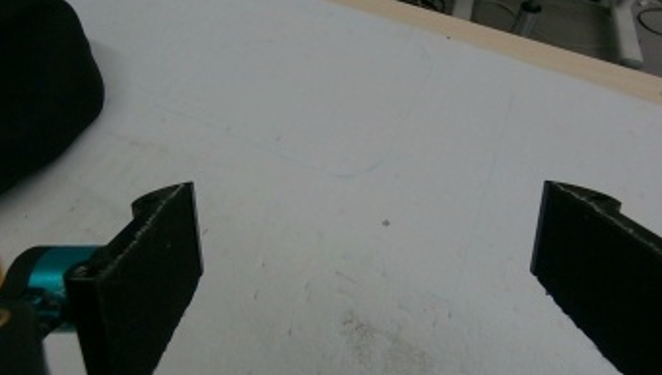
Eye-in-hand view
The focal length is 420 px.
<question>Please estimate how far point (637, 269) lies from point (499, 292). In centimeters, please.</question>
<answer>18.1 centimeters.</answer>
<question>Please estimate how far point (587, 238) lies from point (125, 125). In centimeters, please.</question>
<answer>30.2 centimeters.</answer>
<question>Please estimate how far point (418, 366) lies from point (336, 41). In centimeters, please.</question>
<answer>27.9 centimeters.</answer>
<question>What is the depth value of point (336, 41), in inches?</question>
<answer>15.0 inches.</answer>
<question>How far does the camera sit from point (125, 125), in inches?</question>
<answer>11.9 inches.</answer>
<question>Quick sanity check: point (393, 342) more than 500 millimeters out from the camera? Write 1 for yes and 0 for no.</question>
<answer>0</answer>
